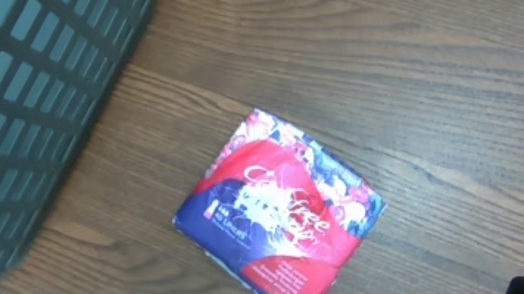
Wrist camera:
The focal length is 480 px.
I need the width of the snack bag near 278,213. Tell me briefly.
The physical width of the snack bag near 278,213 comes out to 130 millimetres.
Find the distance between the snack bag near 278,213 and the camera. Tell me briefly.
Relative to the camera, the snack bag near 278,213 sits at a depth of 369 millimetres.
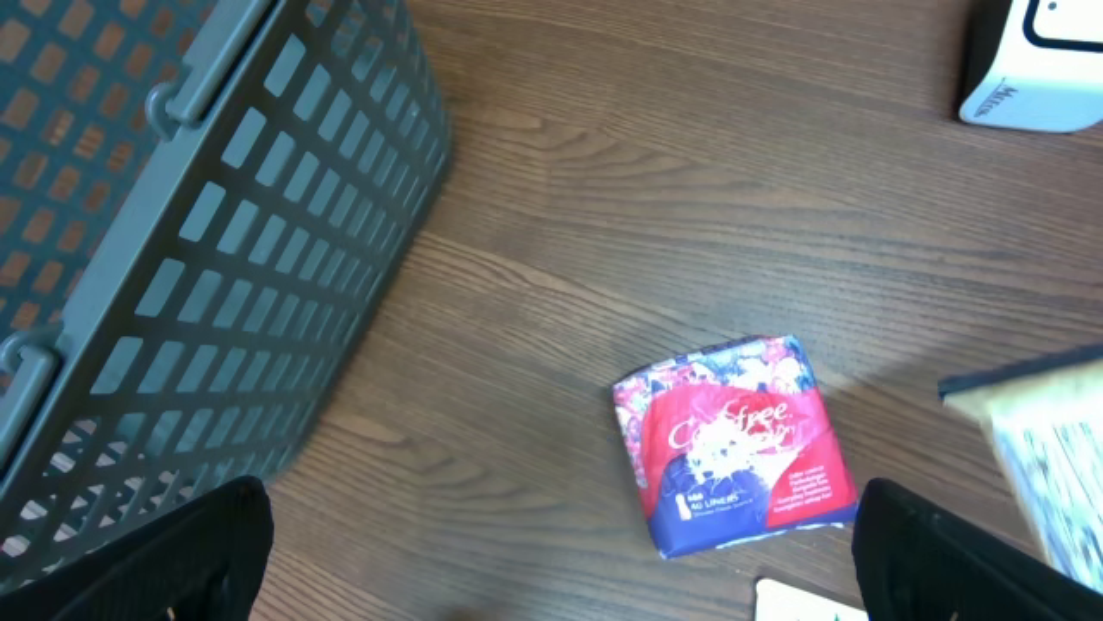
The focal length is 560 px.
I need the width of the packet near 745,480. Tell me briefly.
The physical width of the packet near 745,480 comes out to 127 millimetres.
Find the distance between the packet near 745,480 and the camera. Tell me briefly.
Relative to the camera, the packet near 745,480 sits at a depth of 348 millimetres.
